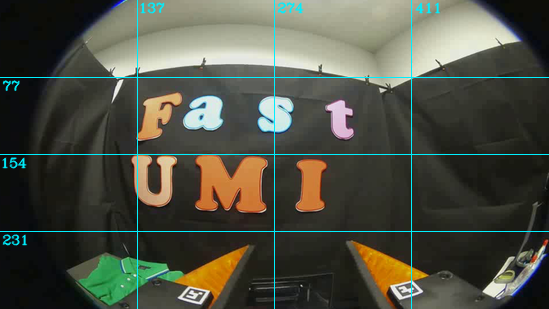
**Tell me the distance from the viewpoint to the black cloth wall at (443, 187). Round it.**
70 centimetres

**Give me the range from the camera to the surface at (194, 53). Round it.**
127 centimetres

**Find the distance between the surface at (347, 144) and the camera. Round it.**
110 centimetres

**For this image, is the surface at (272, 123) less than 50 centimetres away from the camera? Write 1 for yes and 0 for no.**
0

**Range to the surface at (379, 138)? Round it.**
113 centimetres

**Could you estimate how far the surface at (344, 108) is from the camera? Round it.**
116 centimetres

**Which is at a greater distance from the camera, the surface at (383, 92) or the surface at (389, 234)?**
the surface at (383, 92)

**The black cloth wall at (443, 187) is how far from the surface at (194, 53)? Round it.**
209 centimetres

